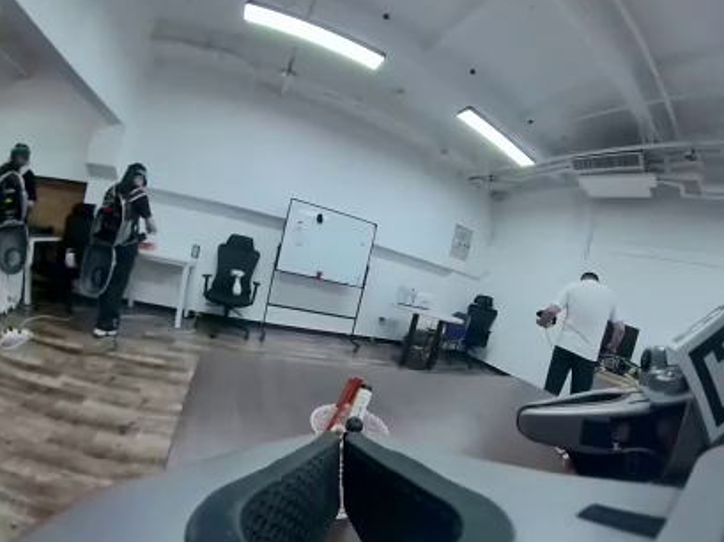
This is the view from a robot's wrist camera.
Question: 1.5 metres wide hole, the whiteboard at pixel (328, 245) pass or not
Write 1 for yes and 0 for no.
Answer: 1

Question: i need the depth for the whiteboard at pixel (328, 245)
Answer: Approximately 130.6 inches.

